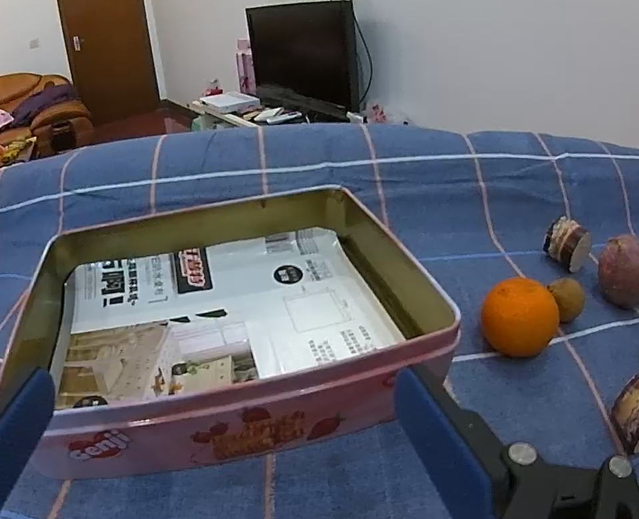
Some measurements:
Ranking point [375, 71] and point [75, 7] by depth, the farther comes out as point [75, 7].
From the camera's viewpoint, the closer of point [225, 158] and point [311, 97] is point [225, 158].
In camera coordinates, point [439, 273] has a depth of 27 centimeters.
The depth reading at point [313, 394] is 15 centimeters.
